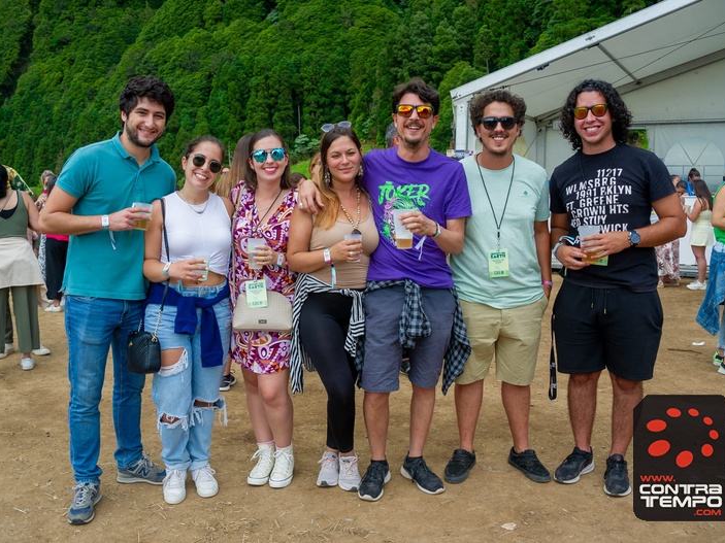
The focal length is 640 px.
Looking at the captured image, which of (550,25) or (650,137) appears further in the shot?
(550,25)

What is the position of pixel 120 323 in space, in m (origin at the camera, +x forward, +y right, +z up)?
(3.25, -1.23, -0.26)

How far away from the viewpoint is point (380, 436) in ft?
11.2

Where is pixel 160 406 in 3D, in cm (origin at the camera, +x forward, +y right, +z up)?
(325, -102, -68)

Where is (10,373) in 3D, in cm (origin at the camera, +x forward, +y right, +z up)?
(600, -330, -96)

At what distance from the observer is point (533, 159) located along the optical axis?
1275cm

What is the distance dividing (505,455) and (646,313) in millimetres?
1226

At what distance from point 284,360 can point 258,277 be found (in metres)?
0.46

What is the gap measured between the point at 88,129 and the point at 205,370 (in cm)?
4878

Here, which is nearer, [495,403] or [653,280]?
[653,280]

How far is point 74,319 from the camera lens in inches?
125

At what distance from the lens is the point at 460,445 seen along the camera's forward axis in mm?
3664

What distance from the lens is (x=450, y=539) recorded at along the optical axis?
116 inches

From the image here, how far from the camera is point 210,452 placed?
4033 millimetres

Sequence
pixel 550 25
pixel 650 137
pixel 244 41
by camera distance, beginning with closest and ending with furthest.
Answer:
pixel 650 137
pixel 550 25
pixel 244 41

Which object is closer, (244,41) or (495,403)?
(495,403)

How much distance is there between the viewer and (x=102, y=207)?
3.16 metres

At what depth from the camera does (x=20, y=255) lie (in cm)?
603

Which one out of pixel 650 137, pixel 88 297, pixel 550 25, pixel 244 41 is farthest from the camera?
pixel 244 41

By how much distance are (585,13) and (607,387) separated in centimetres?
1723

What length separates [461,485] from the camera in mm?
3498

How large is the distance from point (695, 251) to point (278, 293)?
883cm

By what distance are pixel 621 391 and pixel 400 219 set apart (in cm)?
157
